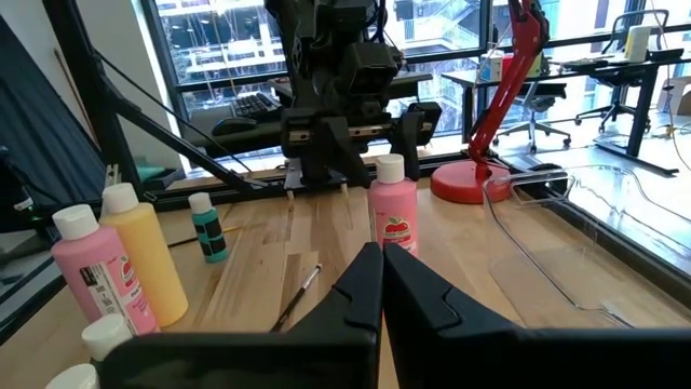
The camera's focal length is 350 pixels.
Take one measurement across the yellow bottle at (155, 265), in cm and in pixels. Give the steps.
Physical size ≈ 16.4 cm
Opposite edges: (110, 186), (183, 314)
Apparent size = √((183 - 110)² + (314 - 186)²) = 147 px
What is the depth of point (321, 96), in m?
0.42
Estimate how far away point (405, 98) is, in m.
1.17
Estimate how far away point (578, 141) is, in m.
3.37
